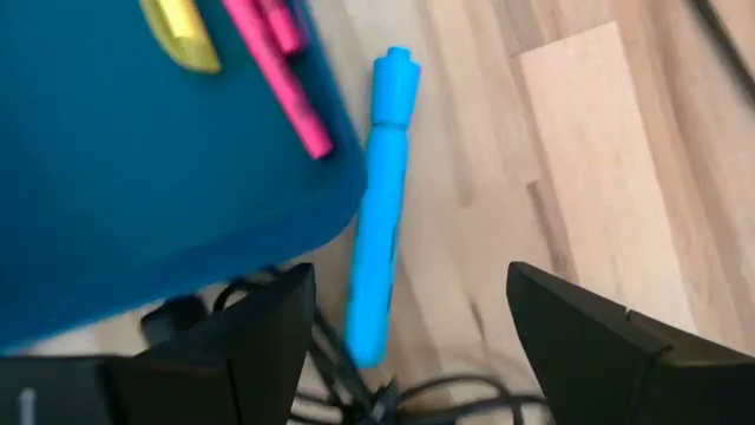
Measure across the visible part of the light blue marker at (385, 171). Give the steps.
True size ≈ 12.4 cm
Opposite edges: (364, 367), (399, 46)
Size in pixels = sqrt((399 - 364)^2 + (367 - 46)^2) = 323 px
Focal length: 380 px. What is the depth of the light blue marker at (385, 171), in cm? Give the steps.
Distance = focal length * true size / size in pixels = 380 * 12.4 / 323 = 14.6 cm
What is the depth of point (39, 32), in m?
0.15
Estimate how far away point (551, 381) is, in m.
0.09
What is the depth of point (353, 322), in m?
0.15
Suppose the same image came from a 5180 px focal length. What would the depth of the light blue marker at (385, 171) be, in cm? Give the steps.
Distance = focal length * true size / size in pixels = 5180 * 12.4 / 323 = 198.9 cm
